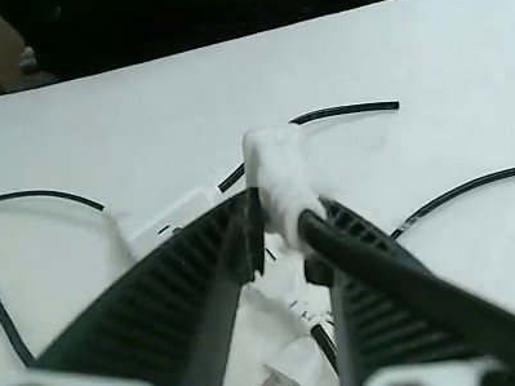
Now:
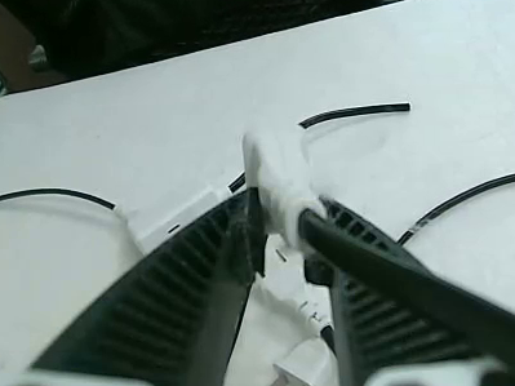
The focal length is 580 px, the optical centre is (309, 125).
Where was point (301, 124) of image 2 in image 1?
[294, 122]
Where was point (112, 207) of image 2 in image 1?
[102, 208]
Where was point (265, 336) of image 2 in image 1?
[255, 335]
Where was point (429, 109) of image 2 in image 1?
[419, 106]
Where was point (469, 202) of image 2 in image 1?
[458, 199]
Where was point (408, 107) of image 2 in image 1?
[397, 105]
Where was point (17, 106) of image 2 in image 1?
[5, 108]
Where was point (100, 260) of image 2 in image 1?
[89, 261]
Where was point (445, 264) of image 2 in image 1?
[436, 261]
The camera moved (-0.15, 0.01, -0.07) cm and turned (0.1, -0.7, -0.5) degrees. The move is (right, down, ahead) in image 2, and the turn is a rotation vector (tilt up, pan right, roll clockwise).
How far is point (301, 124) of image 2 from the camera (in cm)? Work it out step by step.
Same point in image 1: (294, 122)
Lens distortion: small
With the camera's turn undone = (294, 122) rotated by (-0.1, 0.7, 0.5) degrees = (301, 123)
Parallax in y = 123 - 124 = -1 px, too small to triangulate
Depth by eye ≈ 36.8 cm
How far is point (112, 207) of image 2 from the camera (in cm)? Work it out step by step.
Same point in image 1: (102, 208)
Lens distortion: small
With the camera's turn undone = (102, 208) rotated by (-0.1, 0.7, 0.5) degrees = (109, 207)
Parallax in x = 109 - 112 = -3 px, too small to triangulate
Depth by eye ≈ 35.4 cm
